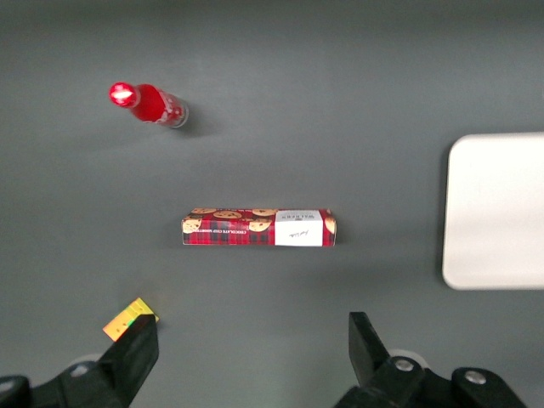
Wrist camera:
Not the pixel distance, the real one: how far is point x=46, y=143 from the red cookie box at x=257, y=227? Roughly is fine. 0.40 m
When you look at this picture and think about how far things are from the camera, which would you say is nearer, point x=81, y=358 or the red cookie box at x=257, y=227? the red cookie box at x=257, y=227
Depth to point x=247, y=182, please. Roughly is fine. 0.57 m
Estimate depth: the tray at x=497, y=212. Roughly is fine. 0.56 m
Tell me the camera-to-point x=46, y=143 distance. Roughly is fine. 0.57 m
